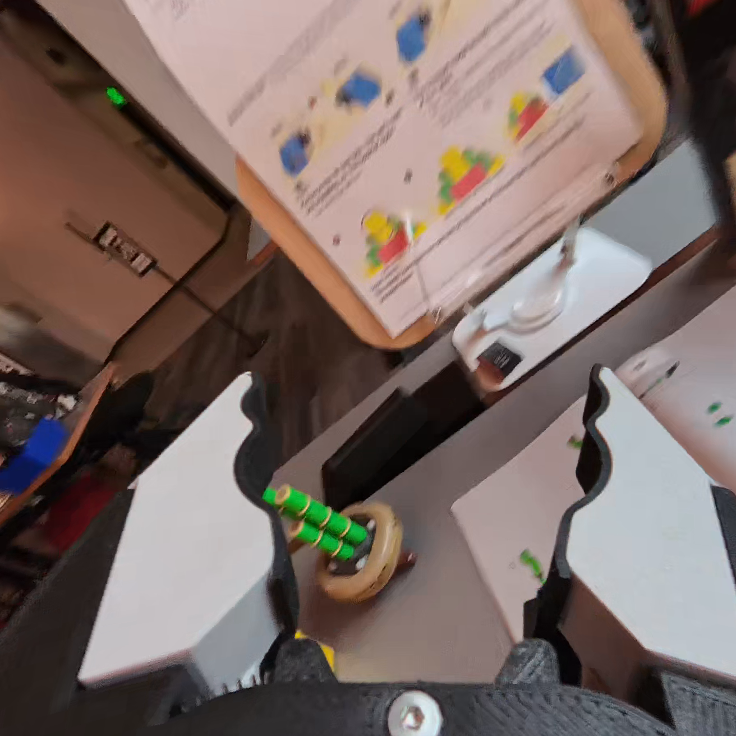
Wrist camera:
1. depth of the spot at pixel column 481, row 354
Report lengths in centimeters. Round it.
55 centimeters.
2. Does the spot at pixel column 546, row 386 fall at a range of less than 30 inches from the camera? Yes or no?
Yes.
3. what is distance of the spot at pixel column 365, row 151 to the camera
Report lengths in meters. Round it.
0.41 meters.
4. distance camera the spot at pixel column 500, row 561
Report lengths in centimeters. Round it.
38 centimeters.
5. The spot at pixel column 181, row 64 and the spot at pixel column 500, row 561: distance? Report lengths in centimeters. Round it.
50 centimeters.
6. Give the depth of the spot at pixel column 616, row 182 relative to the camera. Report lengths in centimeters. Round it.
38 centimeters.
